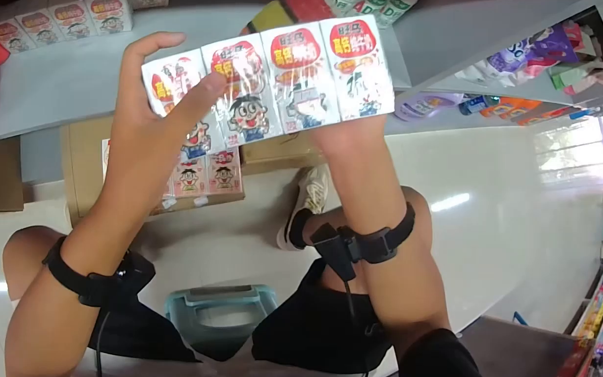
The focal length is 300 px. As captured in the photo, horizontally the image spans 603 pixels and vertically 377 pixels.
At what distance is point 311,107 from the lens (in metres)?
0.241

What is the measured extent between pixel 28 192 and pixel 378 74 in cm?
102.1

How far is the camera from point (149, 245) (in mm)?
782

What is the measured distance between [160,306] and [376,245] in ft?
2.483

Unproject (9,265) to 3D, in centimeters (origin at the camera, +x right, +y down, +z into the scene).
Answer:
(-34.1, 9.9, 22.2)

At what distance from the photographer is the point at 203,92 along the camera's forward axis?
0.663 feet

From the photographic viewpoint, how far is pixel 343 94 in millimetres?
239

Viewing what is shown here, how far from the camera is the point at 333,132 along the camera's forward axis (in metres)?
0.280

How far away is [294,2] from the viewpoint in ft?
0.875

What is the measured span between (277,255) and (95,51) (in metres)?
0.788

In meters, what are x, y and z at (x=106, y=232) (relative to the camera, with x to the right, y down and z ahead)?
(-0.151, 0.037, 0.198)

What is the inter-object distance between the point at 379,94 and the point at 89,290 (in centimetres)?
30.8

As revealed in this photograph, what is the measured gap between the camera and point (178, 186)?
1.248 ft

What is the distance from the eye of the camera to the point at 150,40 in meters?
0.198

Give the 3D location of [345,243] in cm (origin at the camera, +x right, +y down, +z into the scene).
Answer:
(4.8, 6.0, 32.4)

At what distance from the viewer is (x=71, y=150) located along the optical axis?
38.8 centimetres

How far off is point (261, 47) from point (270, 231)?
728 mm

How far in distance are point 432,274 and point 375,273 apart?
0.229ft
